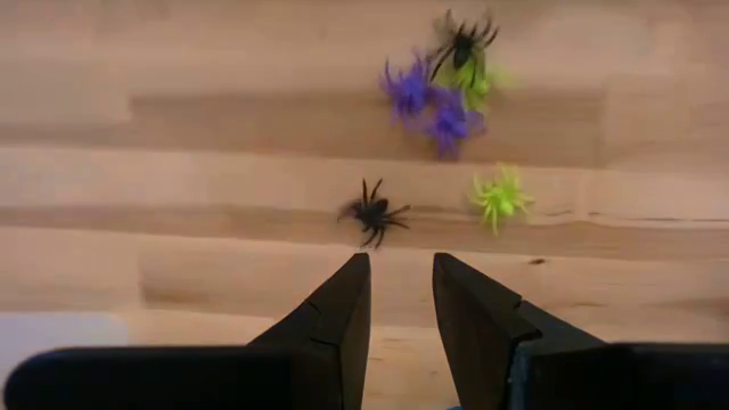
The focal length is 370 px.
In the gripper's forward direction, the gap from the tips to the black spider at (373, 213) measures 2.9in.
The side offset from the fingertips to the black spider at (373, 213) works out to 0.4in to the left.
